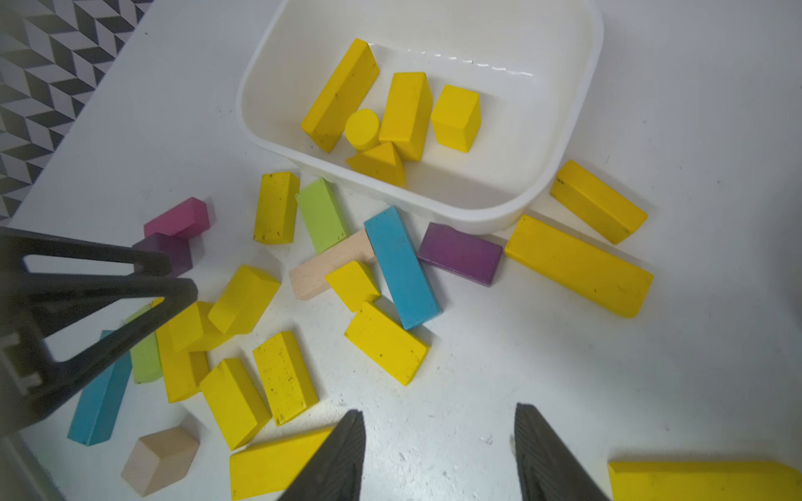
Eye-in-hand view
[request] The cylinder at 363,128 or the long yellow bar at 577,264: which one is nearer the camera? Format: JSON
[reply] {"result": "long yellow bar"}
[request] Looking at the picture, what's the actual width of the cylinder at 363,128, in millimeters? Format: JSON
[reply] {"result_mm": 30}
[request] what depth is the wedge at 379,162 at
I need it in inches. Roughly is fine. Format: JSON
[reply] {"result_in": 9}
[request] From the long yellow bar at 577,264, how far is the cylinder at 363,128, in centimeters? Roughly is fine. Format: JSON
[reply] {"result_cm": 19}
